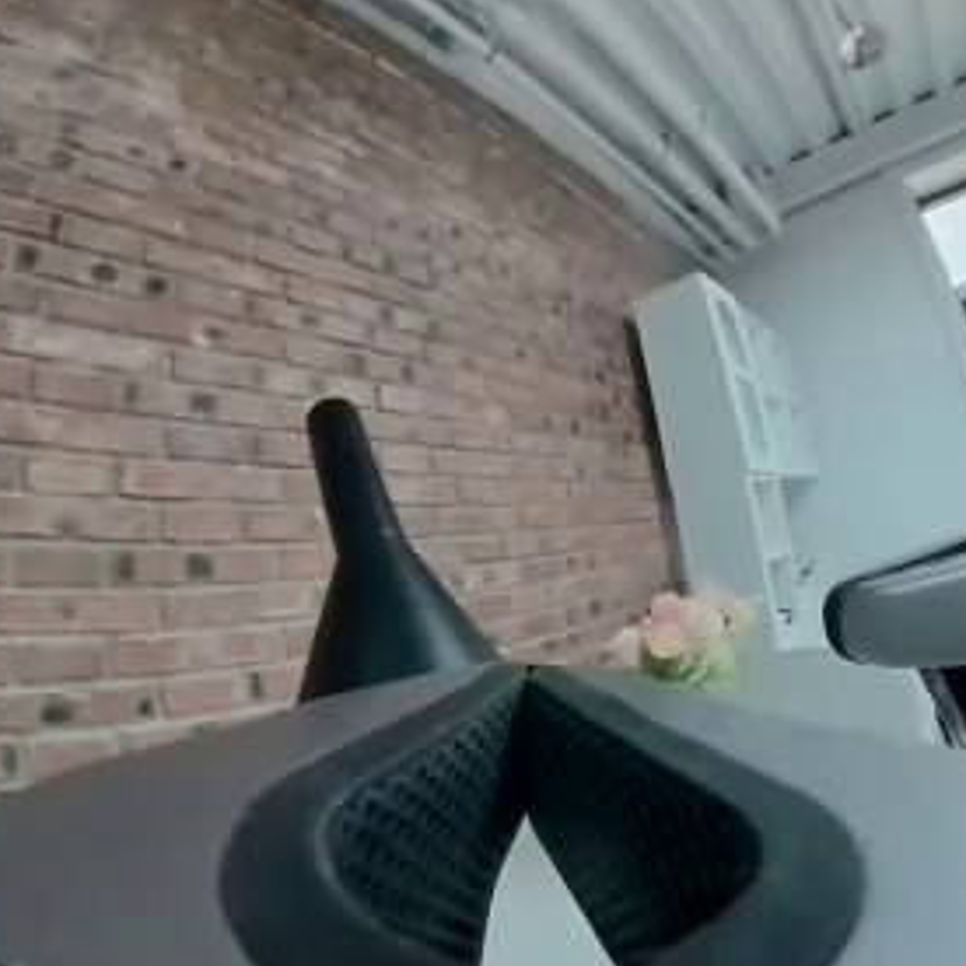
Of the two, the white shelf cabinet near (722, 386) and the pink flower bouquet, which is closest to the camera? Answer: the pink flower bouquet
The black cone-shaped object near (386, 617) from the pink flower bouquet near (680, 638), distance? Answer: 37.5 cm
